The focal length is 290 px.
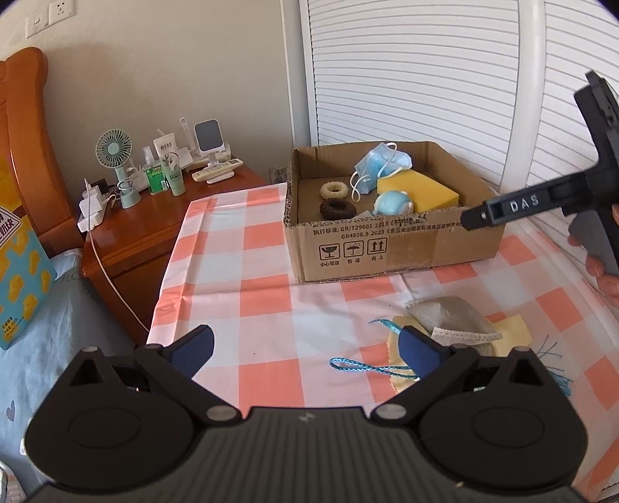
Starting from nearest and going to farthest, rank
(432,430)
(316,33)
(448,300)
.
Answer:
(432,430)
(448,300)
(316,33)

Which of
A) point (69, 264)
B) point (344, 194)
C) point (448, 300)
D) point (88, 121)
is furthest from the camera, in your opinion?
point (88, 121)

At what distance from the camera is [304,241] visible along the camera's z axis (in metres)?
0.28

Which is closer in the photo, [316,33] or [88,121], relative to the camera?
[88,121]

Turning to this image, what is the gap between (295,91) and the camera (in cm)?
91.4

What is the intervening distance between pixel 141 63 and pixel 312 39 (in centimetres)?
55.8

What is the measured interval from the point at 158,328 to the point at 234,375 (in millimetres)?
111

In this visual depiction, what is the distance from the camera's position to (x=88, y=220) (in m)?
0.57

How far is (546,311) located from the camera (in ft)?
0.79

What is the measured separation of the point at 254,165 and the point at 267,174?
2.74 inches

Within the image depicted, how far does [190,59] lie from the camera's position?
0.69 m

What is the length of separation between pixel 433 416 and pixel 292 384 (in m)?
0.19

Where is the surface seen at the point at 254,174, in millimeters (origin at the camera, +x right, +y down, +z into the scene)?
(-134, -219, 707)

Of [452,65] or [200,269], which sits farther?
[452,65]

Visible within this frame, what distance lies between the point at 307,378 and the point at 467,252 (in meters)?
0.23

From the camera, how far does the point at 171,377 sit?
7.2cm

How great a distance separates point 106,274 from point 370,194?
0.54 metres

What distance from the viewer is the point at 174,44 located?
0.63m

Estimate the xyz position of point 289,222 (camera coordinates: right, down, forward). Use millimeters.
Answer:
(-17, -36, 273)

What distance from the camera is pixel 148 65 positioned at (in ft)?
2.05

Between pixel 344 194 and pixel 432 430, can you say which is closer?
pixel 432 430

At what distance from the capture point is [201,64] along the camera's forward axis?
715 millimetres

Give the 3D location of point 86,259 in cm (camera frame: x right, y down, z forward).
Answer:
(-48.0, -0.1, 49.3)
